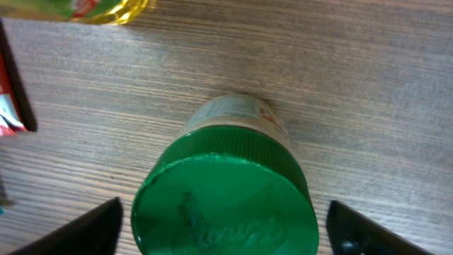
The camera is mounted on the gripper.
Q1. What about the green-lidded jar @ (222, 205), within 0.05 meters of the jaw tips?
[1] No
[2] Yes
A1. 2

